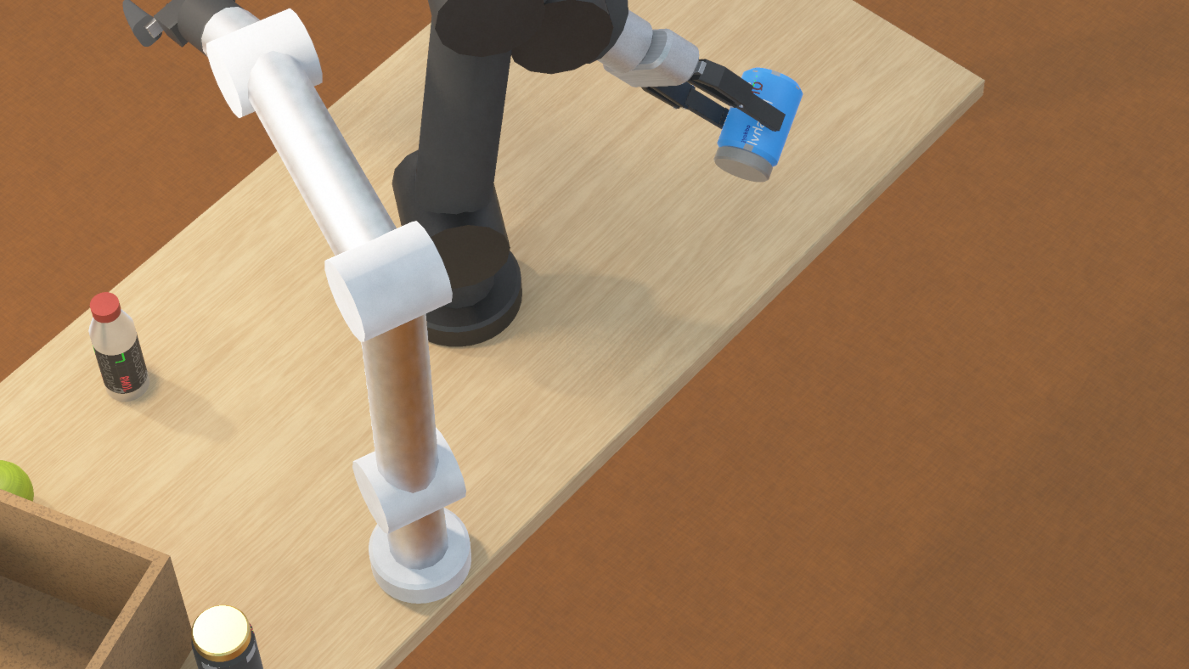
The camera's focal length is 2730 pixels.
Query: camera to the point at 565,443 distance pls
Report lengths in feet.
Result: Roughly 9.4 feet
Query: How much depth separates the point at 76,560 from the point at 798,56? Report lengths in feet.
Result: Roughly 1.6 feet
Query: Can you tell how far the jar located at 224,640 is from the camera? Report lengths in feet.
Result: Roughly 8.4 feet
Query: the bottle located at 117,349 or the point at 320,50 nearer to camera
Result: The bottle located at 117,349
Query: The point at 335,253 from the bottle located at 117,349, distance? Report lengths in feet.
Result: Roughly 1.7 feet
